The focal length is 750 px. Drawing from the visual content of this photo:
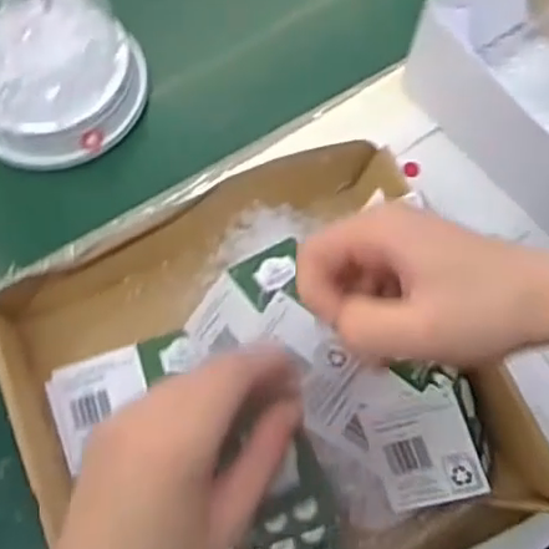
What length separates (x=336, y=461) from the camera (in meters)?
0.499

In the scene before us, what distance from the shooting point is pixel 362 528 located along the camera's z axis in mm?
491

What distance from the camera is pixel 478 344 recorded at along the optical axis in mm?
324

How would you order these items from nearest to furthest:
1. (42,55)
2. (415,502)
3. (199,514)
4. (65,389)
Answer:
1. (199,514)
2. (415,502)
3. (65,389)
4. (42,55)

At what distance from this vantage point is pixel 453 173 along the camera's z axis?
613 mm

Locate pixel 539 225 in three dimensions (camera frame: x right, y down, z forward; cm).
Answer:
(20.8, -3.8, 58.9)

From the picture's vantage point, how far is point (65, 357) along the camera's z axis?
21.83 inches

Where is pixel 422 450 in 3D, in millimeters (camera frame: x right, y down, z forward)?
(93, 110, 471)

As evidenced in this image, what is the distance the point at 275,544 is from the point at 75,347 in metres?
0.207

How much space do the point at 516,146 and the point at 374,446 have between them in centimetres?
24.9

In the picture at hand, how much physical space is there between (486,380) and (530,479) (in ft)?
0.220

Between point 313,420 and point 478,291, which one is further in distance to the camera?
point 313,420

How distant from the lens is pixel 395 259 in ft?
1.079

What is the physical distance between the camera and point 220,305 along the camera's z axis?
52.3 cm

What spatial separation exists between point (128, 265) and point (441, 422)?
0.255 metres

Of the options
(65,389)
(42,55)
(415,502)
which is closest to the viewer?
(415,502)

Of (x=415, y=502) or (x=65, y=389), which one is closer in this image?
(x=415, y=502)

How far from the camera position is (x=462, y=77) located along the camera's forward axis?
22.09 inches

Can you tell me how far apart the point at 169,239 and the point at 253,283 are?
0.094 meters

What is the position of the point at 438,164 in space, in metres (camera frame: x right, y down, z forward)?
(0.135, -0.090, 0.614)

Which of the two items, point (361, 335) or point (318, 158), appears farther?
point (318, 158)

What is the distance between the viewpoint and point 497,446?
494mm

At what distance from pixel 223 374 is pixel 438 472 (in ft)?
0.726
